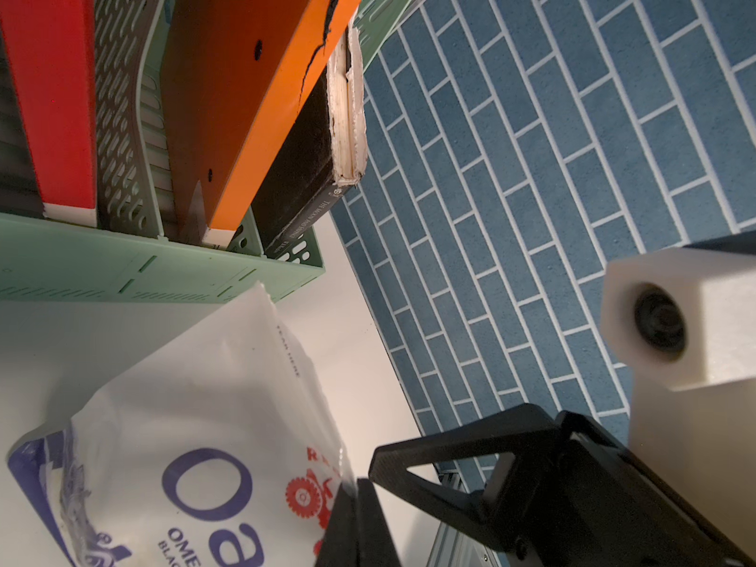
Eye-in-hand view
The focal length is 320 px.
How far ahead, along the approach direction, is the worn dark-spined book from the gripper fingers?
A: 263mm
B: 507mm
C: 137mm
C

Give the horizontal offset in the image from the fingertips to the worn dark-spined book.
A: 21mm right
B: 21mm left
B

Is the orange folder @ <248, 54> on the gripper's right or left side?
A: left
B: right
A

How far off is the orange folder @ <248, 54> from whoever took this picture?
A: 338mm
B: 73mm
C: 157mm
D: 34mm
C

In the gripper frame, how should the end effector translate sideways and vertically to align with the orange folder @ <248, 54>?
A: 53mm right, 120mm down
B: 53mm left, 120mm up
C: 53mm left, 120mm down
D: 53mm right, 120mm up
B

